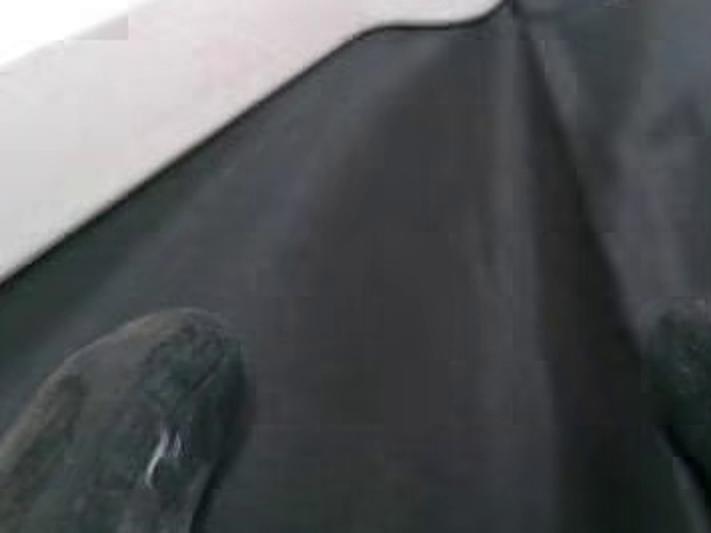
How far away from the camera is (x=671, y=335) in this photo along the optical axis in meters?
0.09

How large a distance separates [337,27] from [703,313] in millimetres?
112

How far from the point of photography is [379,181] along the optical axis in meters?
0.15

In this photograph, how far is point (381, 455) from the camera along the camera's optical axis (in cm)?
10.2

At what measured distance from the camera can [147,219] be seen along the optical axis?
13.3cm

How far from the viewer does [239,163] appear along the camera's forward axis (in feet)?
0.47

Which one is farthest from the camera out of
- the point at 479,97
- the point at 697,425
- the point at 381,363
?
the point at 479,97

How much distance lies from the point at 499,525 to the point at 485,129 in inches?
3.65

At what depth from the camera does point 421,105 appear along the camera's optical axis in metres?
0.17

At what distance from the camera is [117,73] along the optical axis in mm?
121

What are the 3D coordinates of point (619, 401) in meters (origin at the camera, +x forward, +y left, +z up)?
(0.106, -0.035, -0.018)

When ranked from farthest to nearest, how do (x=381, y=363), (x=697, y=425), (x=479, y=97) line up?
(x=479, y=97), (x=381, y=363), (x=697, y=425)

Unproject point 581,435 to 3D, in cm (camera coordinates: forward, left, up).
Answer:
(10.3, -2.9, -2.2)

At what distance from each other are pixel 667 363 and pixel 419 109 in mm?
96

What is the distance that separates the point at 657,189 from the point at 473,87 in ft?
0.17

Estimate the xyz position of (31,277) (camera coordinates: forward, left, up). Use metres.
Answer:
(0.123, 0.048, -0.002)

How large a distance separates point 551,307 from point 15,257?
81 mm

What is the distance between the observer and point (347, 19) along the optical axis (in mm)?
176

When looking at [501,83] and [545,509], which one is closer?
[545,509]

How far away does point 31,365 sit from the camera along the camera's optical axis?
0.367 feet

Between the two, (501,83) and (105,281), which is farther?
(501,83)

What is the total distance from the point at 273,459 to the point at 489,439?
0.093 feet
